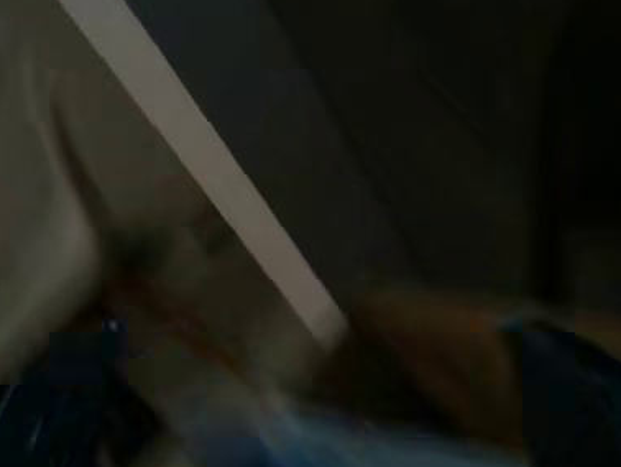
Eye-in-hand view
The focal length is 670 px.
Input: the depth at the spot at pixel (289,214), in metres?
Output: 1.083 metres.
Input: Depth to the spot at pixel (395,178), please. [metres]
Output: 0.900 metres.
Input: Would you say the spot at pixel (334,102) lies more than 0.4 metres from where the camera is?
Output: Yep.
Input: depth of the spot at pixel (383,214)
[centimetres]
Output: 96.1 centimetres.
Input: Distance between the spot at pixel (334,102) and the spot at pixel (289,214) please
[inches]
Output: 9.5 inches.
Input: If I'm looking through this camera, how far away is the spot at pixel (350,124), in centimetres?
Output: 89.6 centimetres.
